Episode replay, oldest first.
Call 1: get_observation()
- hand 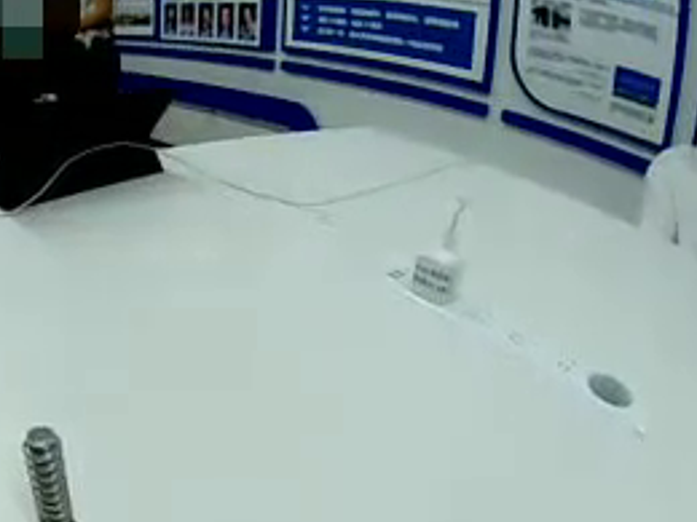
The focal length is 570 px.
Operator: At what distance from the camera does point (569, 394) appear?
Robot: roughly 38.0 cm
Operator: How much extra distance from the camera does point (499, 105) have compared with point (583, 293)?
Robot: roughly 161.6 cm
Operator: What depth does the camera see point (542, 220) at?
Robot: roughly 76.8 cm
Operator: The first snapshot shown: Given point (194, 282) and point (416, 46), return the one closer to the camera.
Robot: point (194, 282)
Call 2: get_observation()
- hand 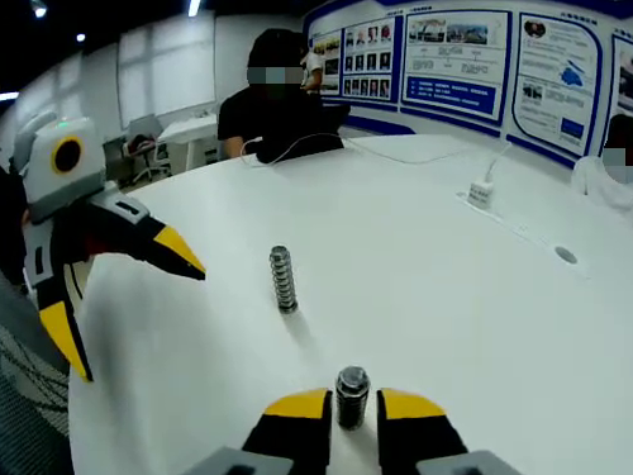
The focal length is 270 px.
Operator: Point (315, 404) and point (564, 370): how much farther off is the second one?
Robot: roughly 4.4 cm
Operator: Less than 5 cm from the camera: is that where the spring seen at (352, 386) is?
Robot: no
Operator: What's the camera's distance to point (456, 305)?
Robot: roughly 20.4 cm
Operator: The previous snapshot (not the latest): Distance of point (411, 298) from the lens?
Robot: roughly 47.0 cm
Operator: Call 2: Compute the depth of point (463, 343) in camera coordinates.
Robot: roughly 17.0 cm
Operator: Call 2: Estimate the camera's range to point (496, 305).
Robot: roughly 19.8 cm
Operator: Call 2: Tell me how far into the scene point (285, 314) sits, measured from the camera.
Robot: roughly 21.0 cm
